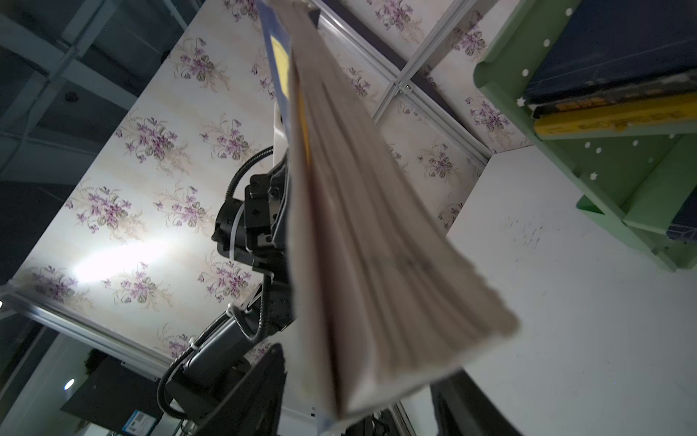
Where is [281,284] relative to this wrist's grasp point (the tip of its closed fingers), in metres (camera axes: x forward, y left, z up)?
(0.212, 0.088, -0.030)

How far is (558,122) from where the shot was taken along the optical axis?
20.3 centimetres

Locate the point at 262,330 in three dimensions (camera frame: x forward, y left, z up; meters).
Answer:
(0.326, 0.121, -0.143)

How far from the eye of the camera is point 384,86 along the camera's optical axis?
2.571 feet

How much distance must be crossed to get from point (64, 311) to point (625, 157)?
114.8cm

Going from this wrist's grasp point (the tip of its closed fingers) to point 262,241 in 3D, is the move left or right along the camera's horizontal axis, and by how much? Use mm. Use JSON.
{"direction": "left", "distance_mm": 84}

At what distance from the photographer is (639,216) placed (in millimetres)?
261

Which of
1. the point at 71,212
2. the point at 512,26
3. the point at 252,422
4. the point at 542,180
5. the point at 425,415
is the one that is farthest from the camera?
the point at 71,212

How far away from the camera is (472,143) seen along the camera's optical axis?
822 millimetres

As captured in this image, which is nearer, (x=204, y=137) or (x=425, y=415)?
(x=425, y=415)

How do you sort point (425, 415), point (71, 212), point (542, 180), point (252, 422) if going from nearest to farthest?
point (252, 422)
point (425, 415)
point (542, 180)
point (71, 212)

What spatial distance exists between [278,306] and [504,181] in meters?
0.668

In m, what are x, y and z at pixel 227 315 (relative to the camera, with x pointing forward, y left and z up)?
(0.360, 0.185, -0.137)

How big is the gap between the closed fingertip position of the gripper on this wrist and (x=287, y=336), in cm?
76.5

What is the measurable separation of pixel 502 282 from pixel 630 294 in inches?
7.65

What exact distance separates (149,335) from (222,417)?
873mm

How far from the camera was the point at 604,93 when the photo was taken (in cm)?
16.2

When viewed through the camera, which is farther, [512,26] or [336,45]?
[336,45]

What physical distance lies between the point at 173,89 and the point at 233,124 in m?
0.171

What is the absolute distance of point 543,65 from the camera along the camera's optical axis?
0.215m

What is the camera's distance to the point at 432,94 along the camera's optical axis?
2.607ft

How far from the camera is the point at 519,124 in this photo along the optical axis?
24.3 centimetres

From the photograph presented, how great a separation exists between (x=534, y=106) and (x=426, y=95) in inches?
24.44

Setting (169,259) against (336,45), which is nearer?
(169,259)

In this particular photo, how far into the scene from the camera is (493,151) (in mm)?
816

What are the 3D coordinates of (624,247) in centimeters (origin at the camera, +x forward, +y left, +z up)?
(36.8, -40.8, -4.5)

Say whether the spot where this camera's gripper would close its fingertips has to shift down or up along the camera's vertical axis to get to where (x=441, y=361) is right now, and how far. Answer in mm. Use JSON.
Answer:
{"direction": "up", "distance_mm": 23}
